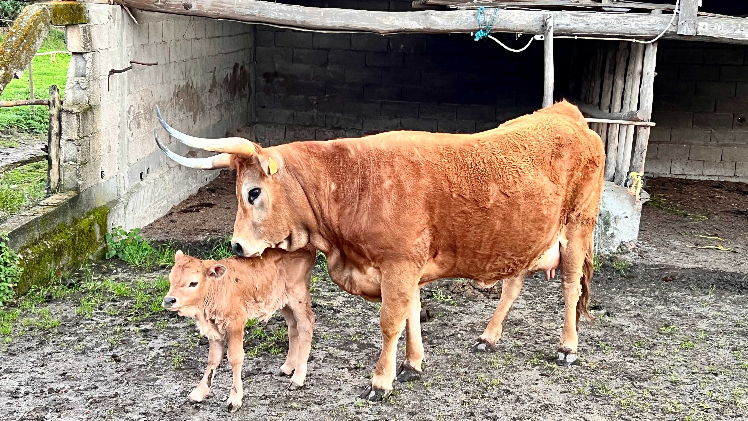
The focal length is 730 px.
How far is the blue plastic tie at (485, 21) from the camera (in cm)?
709.0
